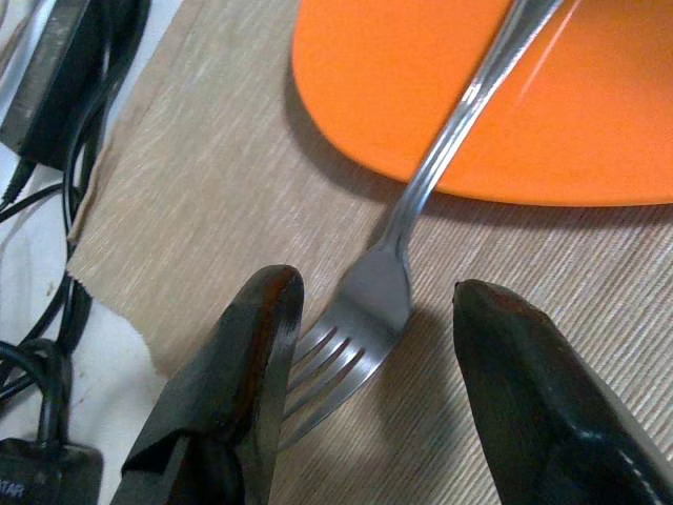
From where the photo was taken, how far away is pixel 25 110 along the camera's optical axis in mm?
275

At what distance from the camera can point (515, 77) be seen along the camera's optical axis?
0.123 m

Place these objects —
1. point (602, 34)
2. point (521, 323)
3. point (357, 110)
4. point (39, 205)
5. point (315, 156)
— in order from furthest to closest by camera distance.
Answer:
point (39, 205), point (315, 156), point (357, 110), point (602, 34), point (521, 323)

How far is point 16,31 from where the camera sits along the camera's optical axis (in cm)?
28.5

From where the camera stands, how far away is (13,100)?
289 millimetres

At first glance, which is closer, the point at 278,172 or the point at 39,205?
the point at 278,172

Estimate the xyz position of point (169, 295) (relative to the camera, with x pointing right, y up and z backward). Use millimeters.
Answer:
(-79, -18, -194)

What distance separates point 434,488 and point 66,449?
7.19 inches

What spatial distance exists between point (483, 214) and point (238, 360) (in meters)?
0.086

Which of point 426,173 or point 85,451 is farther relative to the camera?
point 85,451

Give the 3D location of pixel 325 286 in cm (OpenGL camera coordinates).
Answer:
(-0.6, -1.1, -14.7)

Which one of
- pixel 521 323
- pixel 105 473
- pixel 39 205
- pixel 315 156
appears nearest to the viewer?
pixel 521 323

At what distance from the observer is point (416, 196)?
0.125 meters

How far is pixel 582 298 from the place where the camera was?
10.5cm

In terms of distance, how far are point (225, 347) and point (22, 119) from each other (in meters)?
0.297

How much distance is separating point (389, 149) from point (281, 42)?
0.095m

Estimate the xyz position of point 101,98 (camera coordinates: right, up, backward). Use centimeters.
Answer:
(-15.5, 10.1, -27.1)

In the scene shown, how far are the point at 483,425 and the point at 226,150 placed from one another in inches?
6.20

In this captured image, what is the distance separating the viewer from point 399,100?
0.458ft

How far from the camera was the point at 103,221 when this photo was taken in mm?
227

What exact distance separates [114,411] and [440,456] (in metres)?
0.167

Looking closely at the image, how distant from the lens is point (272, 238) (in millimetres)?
167

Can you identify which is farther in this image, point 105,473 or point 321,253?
point 105,473
